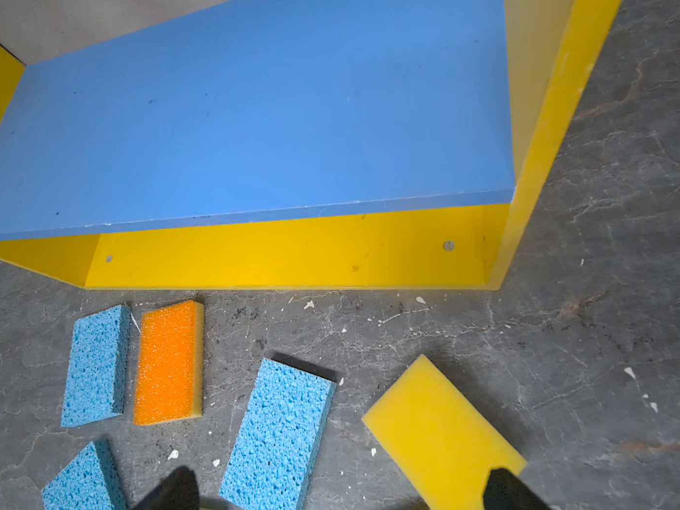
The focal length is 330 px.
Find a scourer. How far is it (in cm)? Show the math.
Pixel: (446, 447)
Opposite edges: (408, 478), (477, 411)
Size in the image = sqrt((477 - 408)^2 + (478 - 411)^2) = 96 px
True size: about 6.8 cm
Depth = focal length * true size / size in the image = 330 * 6.8 / 96 = 23.4 cm
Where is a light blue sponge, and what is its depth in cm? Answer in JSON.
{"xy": [266, 478], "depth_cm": 28.7}
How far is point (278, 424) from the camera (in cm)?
29.7
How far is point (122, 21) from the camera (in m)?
0.509
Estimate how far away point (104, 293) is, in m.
0.436
